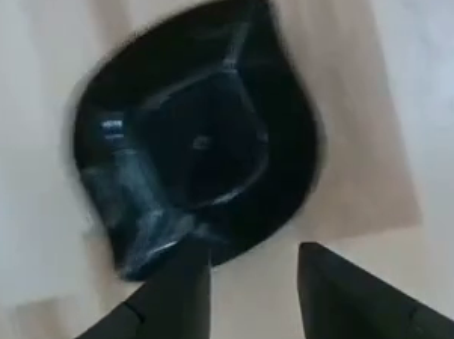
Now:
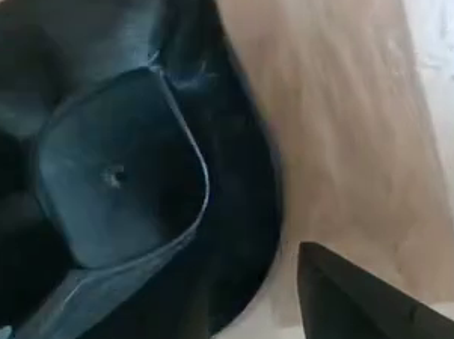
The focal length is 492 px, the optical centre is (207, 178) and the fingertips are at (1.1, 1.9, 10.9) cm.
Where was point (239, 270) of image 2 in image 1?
[270, 217]
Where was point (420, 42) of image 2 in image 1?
[391, 70]
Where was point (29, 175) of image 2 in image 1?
[142, 138]
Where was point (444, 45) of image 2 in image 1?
[404, 71]
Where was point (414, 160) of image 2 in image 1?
[386, 137]
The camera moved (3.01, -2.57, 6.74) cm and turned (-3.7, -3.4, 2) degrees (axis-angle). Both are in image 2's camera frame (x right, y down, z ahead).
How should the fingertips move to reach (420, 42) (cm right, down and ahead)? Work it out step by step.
Same point in image 1: (391, 70)
Lens distortion: small, but the shift is too small to rely on once the turn is undone
Estimated depth ≈ 11.1 cm
Right of the camera = (x - centre x) · depth / focal length = (420 - 207) · 11.1 / 492 = 4.8 cm
Down from the camera = (y - centre y) · depth / focal length = (42 - 178) · 11.1 / 492 = -3.1 cm
Offset = (right, down, depth) - fingertips = (4.8, -3.1, 11.1) - (1.1, 1.9, 10.9) = (3.7, -5.0, 0.2) cm
Between the fingers? no
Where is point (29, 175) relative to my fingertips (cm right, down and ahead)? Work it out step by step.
Same point in image 1: (142, 138)
Lens distortion: small
With the camera's turn undone = (142, 138) rotated by (3.7, 3.4, -2) degrees = (169, 108)
Disparity in x = 169 - 29 = 140 px
Pixels from centre = 169 - 207 = -38 px
Depth = (focal length · move right - pixels from centre · move ahead) / disparity = (492 · 3.01 - (-38) · 6.74) / 140 = (1480.92 - (-256.12)) / 140 = 1737.04 / 140 = 12.4 cm
Right of the camera = (x - centre x) · depth / focal length = (29 - 207) · 12.4 / 492 = -4.5 cm
Down from the camera = (y - centre y) · depth / focal length = (175 - 178) · 12.4 / 492 = -0.1 cm
Offset = (right, down, depth) - fingertips = (-4.5, -0.1, 12.4) - (1.1, 1.9, 10.9) = (-5.6, -2.0, 1.5) cm
Between the fingers? no
